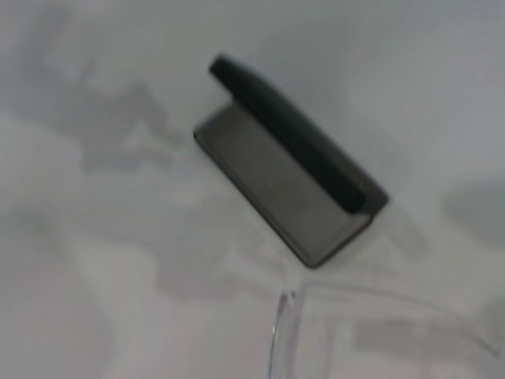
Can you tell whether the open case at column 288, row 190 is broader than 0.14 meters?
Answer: No.
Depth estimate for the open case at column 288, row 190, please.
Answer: 0.401 meters.
